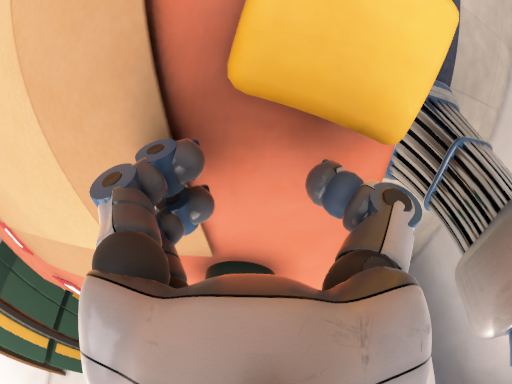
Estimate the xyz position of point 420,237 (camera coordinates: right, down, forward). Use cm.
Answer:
(161.9, 44.8, 153.2)

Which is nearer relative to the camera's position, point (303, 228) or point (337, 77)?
point (337, 77)

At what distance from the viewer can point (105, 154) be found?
12.2cm

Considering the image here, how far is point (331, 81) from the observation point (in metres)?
0.071

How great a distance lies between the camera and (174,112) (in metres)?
0.115

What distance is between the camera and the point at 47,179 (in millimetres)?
137

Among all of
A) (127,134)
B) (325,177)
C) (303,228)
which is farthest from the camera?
(303,228)

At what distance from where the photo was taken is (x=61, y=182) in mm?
139

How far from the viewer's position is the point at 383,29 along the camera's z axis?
0.052 metres

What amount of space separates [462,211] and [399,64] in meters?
0.628

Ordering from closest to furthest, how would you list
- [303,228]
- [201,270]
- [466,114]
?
1. [303,228]
2. [201,270]
3. [466,114]

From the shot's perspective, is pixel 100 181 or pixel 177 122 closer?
pixel 100 181

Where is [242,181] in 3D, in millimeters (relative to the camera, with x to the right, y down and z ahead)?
(-10, -8, 151)

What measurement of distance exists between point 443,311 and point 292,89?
2.391 m

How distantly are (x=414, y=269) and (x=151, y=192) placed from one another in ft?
8.715

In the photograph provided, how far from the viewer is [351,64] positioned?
6.5 centimetres

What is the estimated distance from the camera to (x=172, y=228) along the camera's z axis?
0.316ft

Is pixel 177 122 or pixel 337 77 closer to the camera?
pixel 337 77

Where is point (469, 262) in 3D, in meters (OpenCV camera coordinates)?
(0.558, 0.184, 0.303)

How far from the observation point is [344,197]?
84 millimetres

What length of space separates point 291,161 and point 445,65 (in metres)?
1.195

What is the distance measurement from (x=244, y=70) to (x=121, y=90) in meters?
0.079

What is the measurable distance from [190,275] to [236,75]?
26.9 centimetres
